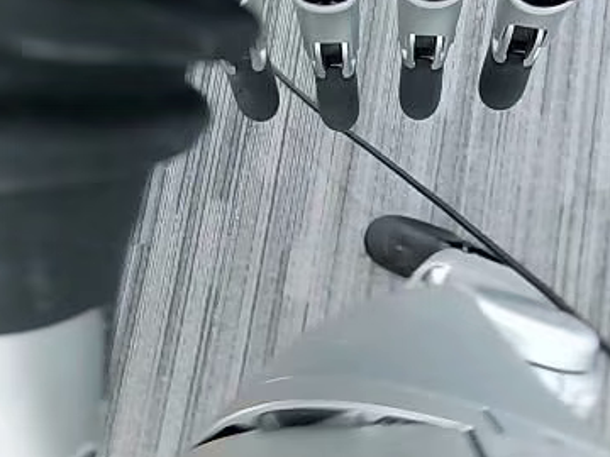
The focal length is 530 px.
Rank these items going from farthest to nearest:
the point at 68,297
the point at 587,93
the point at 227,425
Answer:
the point at 587,93 → the point at 227,425 → the point at 68,297

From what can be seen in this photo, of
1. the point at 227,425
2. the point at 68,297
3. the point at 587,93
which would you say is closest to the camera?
the point at 68,297

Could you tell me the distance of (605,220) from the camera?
0.566 meters

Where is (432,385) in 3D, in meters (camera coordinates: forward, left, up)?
(0.142, -0.034, -0.042)

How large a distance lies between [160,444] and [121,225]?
1.983ft

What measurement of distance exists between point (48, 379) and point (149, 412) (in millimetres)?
590

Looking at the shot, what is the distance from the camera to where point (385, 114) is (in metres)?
0.621

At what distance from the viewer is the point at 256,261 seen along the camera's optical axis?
2.029 ft

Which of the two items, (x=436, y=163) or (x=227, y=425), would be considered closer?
(x=227, y=425)

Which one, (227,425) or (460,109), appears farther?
(460,109)

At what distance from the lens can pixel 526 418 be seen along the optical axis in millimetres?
127

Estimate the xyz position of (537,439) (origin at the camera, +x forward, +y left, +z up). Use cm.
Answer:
(11.9, -5.2, -4.7)

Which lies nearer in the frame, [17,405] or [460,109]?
[17,405]

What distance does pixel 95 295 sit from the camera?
6.6cm

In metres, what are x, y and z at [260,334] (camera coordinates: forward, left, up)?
(0.605, 0.051, -0.120)

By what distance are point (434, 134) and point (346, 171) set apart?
0.109 m

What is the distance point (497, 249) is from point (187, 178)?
36.6 centimetres

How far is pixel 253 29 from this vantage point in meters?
0.070

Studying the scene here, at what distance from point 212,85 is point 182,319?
284 millimetres

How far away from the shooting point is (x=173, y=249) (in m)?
0.635

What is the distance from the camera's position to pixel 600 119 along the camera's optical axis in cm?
58.2

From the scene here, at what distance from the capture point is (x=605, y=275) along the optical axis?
0.558 m

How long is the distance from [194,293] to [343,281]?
0.568 ft
